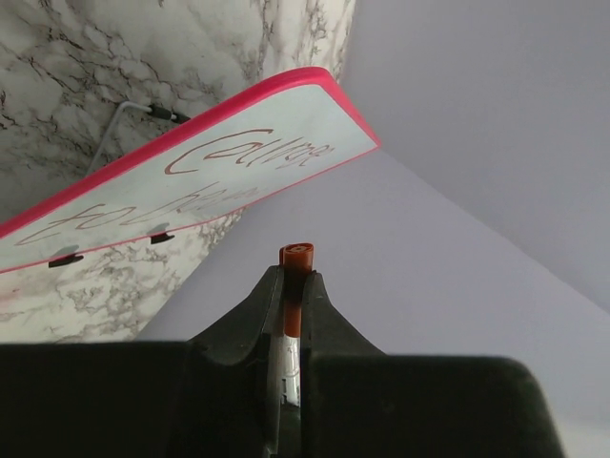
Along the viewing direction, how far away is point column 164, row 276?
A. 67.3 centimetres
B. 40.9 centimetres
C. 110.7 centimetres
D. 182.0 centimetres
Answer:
A
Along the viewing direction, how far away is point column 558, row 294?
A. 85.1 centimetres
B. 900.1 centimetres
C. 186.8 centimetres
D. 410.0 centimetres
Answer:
A
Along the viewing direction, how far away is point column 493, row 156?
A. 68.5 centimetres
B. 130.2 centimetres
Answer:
A
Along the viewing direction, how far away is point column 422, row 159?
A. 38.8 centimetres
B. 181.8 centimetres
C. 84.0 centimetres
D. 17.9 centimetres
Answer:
C
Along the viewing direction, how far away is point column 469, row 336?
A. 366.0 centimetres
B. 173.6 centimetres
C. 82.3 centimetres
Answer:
C
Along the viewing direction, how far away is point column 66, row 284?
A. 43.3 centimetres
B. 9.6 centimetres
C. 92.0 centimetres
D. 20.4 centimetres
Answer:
A
